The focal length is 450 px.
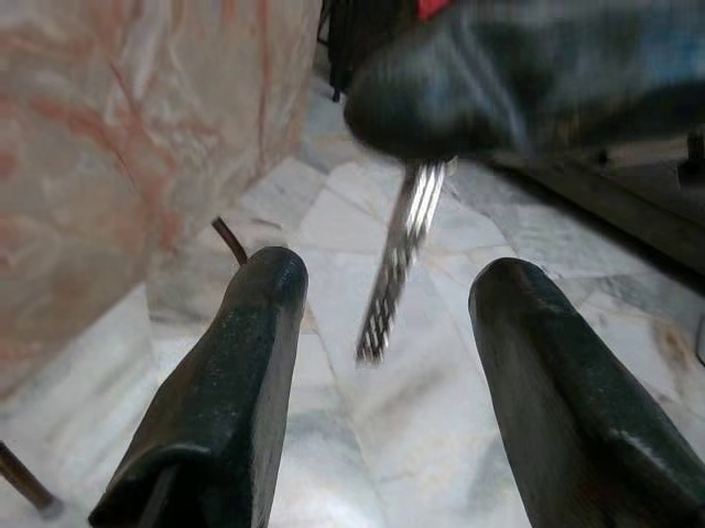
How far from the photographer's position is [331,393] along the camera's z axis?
82.8 centimetres

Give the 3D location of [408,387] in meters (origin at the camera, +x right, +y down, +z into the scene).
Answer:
(0.106, 0.249, 0.876)

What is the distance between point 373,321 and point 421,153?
36 millimetres

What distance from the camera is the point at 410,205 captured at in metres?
0.082

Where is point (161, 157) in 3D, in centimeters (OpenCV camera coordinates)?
(-21.9, -11.9, 50.1)

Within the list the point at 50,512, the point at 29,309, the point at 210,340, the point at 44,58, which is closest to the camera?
the point at 210,340

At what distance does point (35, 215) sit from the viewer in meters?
0.383

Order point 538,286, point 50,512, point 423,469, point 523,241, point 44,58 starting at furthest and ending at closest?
point 523,241, point 423,469, point 50,512, point 44,58, point 538,286

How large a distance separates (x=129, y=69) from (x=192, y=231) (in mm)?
274

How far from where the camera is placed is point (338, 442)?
0.777m

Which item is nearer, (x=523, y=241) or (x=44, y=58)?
(x=44, y=58)

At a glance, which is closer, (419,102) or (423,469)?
(419,102)

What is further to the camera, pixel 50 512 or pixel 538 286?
pixel 50 512

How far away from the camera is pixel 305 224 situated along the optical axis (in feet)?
3.489

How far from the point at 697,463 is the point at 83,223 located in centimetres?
50.0

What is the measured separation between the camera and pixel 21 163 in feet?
1.142

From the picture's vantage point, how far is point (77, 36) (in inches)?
13.52

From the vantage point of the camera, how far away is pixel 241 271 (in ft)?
0.325

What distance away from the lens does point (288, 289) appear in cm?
8.9

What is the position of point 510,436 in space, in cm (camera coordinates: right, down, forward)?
(2.9, 3.2, 8.1)

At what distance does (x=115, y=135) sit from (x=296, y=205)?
0.681 meters

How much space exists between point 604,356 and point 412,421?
82.4 centimetres
